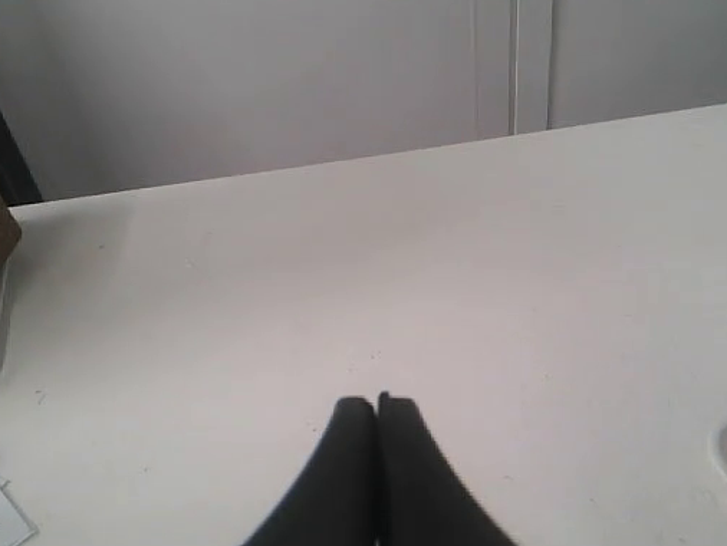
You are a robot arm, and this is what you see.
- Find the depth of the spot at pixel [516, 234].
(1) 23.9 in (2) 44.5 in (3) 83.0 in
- 1
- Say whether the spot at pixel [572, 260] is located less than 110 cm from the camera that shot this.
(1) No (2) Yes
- 2
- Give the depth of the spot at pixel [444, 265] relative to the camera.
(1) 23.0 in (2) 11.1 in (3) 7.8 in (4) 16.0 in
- 1
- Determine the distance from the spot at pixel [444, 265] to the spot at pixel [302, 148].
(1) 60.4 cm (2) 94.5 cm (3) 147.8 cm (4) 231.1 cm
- 1
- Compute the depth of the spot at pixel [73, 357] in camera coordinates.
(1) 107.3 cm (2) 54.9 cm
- 2
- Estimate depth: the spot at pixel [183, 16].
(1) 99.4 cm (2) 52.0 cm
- 1
